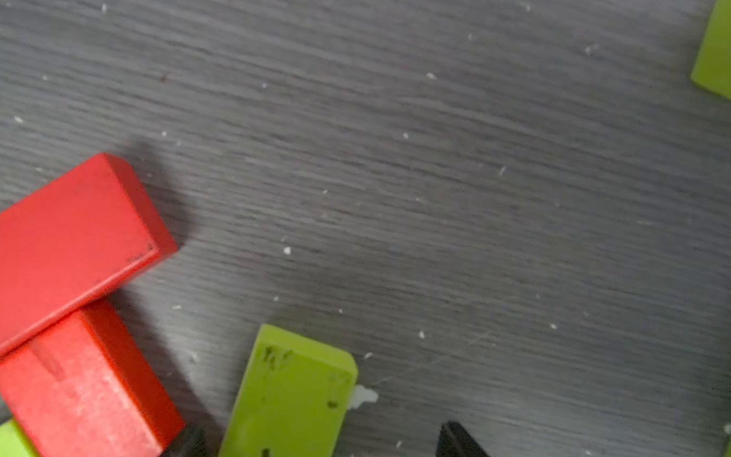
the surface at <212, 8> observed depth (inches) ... 4
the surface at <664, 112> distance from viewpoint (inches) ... 5
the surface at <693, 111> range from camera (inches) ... 5
